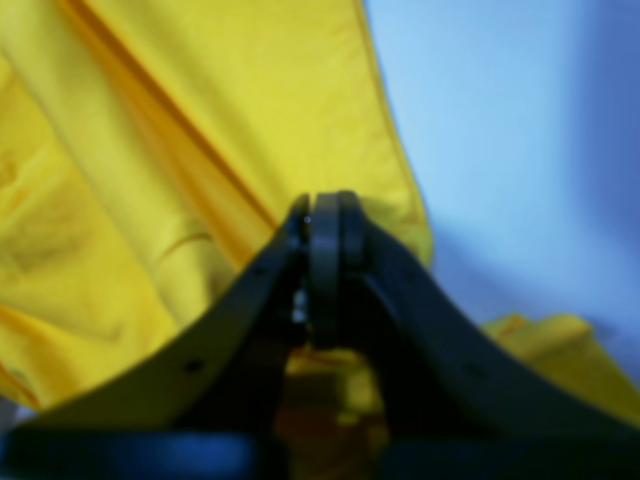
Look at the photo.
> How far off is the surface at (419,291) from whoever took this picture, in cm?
approximately 7.7 cm
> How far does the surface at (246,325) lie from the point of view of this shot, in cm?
approximately 6.9 cm
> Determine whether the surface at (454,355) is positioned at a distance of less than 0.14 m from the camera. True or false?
true
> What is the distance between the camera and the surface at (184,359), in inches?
approximately 2.4 in
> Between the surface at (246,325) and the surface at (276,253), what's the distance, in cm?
approximately 2.5 cm
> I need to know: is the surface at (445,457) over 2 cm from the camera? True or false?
true
